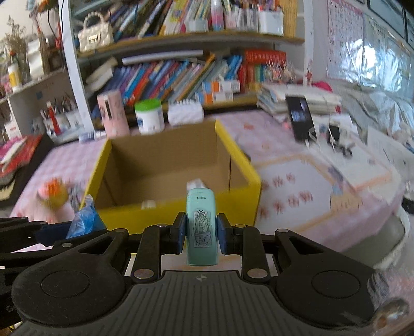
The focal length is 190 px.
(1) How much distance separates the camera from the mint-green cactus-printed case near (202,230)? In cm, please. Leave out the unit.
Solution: 12.7
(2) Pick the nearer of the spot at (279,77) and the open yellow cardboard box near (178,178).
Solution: open yellow cardboard box near (178,178)
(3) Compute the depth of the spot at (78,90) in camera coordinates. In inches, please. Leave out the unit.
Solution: 22.2
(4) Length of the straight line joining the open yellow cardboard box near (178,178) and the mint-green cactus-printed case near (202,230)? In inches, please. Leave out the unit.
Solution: 12.8
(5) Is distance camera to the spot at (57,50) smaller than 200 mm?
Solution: No.
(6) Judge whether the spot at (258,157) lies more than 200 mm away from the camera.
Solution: Yes.
